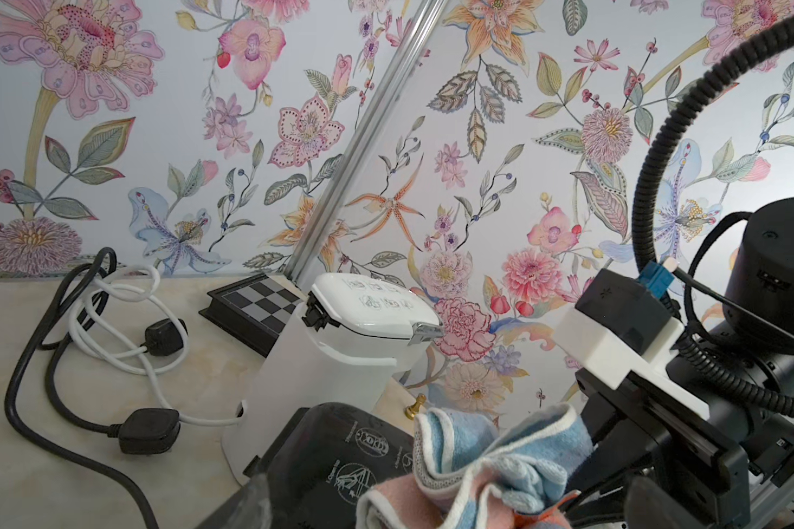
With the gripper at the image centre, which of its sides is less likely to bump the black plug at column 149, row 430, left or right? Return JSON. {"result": "right"}
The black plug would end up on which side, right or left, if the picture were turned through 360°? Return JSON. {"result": "left"}
